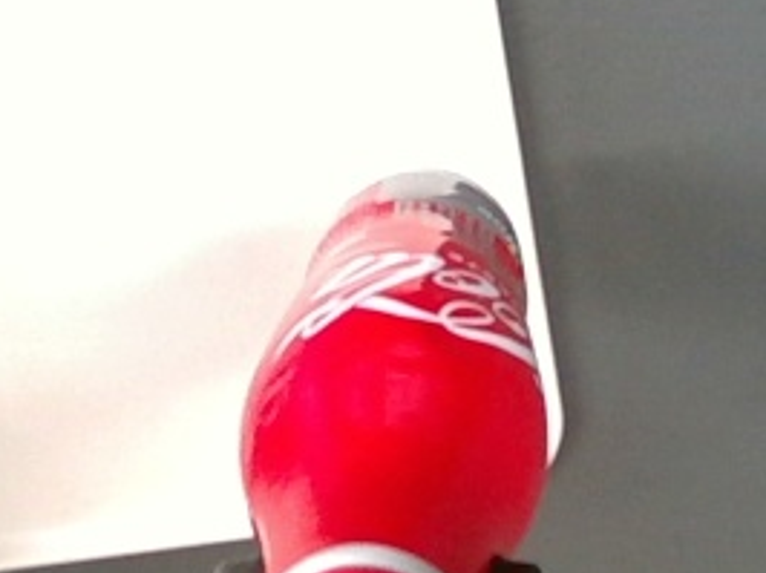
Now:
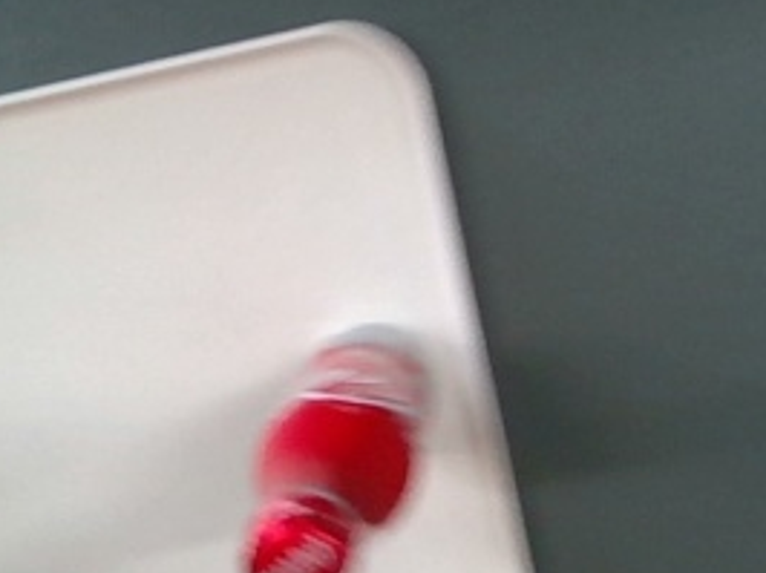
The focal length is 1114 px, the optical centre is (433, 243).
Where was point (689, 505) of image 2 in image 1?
[753, 341]
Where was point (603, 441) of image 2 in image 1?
[660, 266]
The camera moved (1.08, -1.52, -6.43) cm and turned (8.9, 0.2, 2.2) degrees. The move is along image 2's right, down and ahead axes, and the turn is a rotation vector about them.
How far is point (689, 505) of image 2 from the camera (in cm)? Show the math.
Match in image 1: (753, 341)
Lens distortion: small
Without the rotation = (753, 341) rotated by (-8.9, -0.2, -2.2) degrees = (764, 506)
Disparity in x = 764 - 689 = 75 px
Pixels from centre = 764 - 433 = 331 px
Depth = (focal length * move right - pixels from centre * move ahead) / disparity = (1114 * 1.08 - 331 * (-6.43)) / 75 = (1203.12 - (-2128.33)) / 75 = 3331.45 / 75 = 44.4 cm
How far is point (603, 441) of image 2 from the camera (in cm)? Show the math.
Match in image 1: (660, 266)
Lens distortion: small
Without the rotation = (660, 266) rotated by (-8.9, -0.2, -2.2) degrees = (663, 432)
Disparity in x = 663 - 603 = 60 px
Pixels from centre = 663 - 433 = 230 px
Depth = (focal length * move right - pixels from centre * move ahead) / disparity = (1114 * 1.08 - 230 * (-6.43)) / 60 = (1203.12 - (-1478.9)) / 60 = 2682.02 / 60 = 44.7 cm
